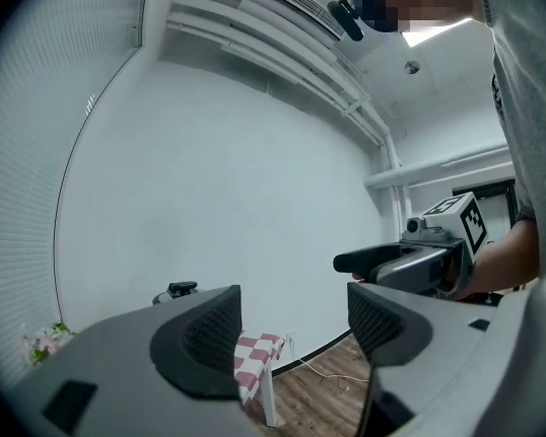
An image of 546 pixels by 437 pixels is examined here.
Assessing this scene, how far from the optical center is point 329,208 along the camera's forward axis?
58.33 inches

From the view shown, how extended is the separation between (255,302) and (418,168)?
2118mm

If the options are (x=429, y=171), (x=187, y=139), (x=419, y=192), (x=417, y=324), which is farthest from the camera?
(x=419, y=192)

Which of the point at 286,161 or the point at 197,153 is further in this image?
the point at 286,161

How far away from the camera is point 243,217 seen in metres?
1.051

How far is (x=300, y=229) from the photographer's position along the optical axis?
127.5cm

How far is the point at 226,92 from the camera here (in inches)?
41.70

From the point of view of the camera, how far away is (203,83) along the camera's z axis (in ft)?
3.163

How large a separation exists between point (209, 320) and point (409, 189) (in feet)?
8.354

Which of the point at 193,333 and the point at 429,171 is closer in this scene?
the point at 193,333

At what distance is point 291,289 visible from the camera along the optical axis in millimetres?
1164

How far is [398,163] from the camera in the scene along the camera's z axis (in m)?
1.484

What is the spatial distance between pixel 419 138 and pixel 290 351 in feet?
9.716

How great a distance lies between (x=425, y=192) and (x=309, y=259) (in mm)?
1891

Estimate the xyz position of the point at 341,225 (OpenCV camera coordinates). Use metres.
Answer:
(0.736, 0.082, 1.548)

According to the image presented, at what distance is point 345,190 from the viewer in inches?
65.20

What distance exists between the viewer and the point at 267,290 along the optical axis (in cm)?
106.9

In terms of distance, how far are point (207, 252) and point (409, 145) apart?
2.705 metres

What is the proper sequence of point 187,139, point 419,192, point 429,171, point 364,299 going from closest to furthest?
point 364,299
point 187,139
point 429,171
point 419,192

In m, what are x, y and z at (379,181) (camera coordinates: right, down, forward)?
(1.430, -0.493, 1.747)

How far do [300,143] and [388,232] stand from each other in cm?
188.4

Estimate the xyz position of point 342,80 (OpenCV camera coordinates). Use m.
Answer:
(0.646, -1.369, 1.081)
